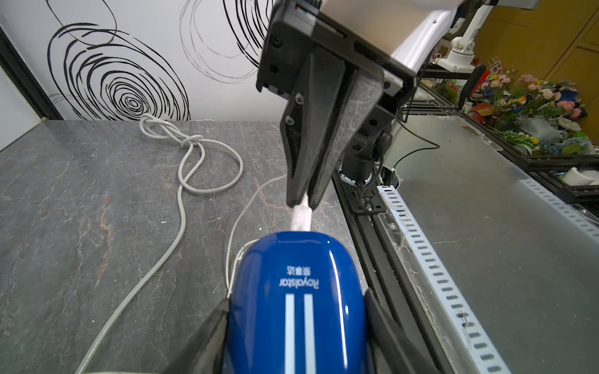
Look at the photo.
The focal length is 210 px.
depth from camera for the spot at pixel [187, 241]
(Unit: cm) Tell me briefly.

Somewhere near 33.5 centimetres.

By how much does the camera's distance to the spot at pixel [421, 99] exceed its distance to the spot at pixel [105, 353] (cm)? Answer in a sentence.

The gap is 59.0 centimetres.

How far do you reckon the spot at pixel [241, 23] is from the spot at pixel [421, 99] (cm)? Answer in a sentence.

I get 69.8 centimetres.

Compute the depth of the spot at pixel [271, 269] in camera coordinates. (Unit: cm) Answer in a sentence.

Its depth is about 8.3 centimetres.

